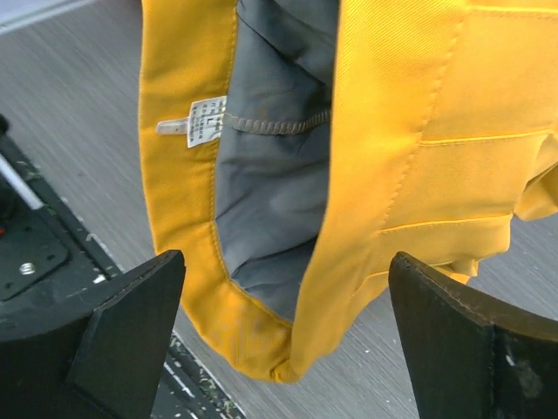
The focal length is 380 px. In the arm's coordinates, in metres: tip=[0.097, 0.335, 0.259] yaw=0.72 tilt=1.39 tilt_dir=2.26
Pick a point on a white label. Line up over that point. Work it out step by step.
White label: pixel (196, 122)
Going straight down, the gripper lands at: (242, 357)
Error right in the picture ≈ -0.041 m
Error up in the picture ≈ 0.068 m
Picture right, in the arm's axes = (cos(yaw), sin(yaw)) = (cos(0.72), sin(0.72)) = (0.752, 0.659)
Picture up, in the arm's axes = (-sin(yaw), cos(yaw)) = (-0.659, 0.752)
Move = error right × picture right + error up × picture up = -0.041 × (0.752, 0.659) + 0.068 × (-0.659, 0.752) = (-0.076, 0.024) m
Goal = tip + move = (0.097, 0.335) + (-0.076, 0.024) = (0.021, 0.359) m
Length of the move = √((-0.076)² + 0.024²) = 0.080 m
Lined up before the move (within 0.02 m)? 0.080 ≥ 0.02, so no
